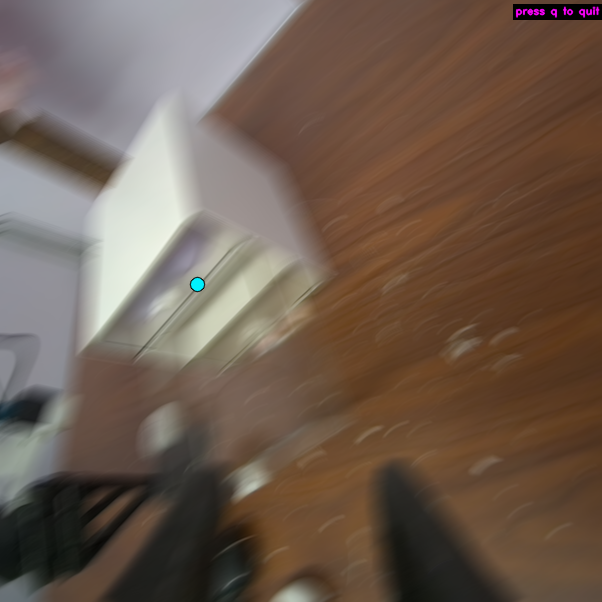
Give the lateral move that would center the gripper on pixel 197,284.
left: 2.9 inches
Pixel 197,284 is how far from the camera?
11.8 inches
